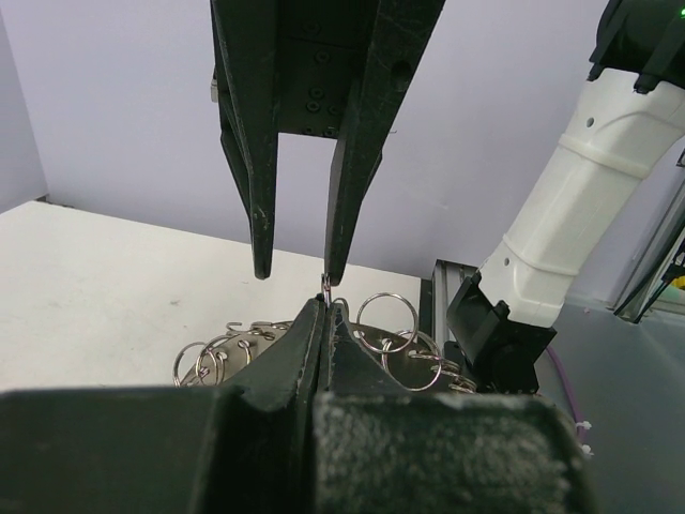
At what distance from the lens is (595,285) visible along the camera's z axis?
0.660 m

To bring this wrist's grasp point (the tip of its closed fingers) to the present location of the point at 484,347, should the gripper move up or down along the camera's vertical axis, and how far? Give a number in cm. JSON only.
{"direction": "down", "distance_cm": 5.7}

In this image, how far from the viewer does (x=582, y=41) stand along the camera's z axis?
1.703ft

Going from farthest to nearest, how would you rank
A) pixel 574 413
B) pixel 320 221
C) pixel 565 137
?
1. pixel 320 221
2. pixel 574 413
3. pixel 565 137

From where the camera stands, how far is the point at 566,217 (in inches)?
12.31

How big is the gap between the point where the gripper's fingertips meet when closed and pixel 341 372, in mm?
65

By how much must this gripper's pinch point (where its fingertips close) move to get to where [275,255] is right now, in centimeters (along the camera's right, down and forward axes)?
(-9.9, -2.7, 53.1)

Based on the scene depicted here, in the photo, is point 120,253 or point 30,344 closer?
point 30,344

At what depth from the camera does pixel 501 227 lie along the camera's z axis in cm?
65.8

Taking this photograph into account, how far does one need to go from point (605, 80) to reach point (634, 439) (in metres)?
0.376

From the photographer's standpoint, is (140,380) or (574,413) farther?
(574,413)

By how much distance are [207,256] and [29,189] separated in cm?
39.2

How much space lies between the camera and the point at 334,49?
14.5 centimetres

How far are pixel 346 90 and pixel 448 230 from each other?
55.1 centimetres

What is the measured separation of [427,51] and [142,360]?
52.2 centimetres

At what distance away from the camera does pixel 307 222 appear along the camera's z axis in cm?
72.2

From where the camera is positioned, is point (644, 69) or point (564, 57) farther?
point (564, 57)

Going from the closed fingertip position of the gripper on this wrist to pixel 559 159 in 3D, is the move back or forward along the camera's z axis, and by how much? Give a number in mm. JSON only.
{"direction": "forward", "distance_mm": 167}

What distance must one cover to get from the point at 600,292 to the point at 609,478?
34.4 centimetres

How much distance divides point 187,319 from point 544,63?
22.09 inches

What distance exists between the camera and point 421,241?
2.282 feet

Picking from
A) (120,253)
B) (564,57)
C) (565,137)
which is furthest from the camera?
(120,253)

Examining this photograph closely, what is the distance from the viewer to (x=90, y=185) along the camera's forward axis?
77.4 centimetres

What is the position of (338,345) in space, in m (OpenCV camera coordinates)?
(0.000, 0.020, 0.101)

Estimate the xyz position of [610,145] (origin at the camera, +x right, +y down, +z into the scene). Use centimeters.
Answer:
(18.4, -7.9, 28.4)

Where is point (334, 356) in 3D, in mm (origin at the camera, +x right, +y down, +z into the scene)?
(-1, 21, 94)

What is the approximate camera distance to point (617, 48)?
0.283 meters
